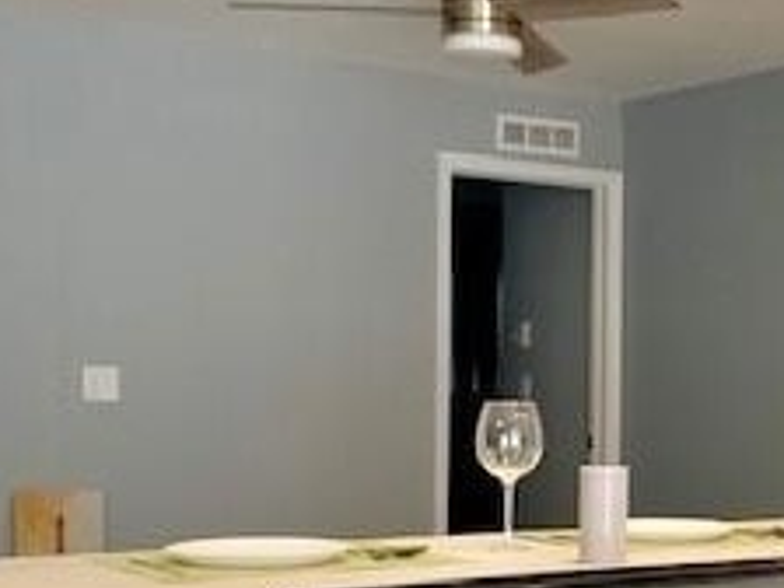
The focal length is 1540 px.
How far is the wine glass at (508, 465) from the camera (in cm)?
216.6
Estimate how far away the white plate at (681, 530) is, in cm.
249.6
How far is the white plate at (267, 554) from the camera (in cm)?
208.6
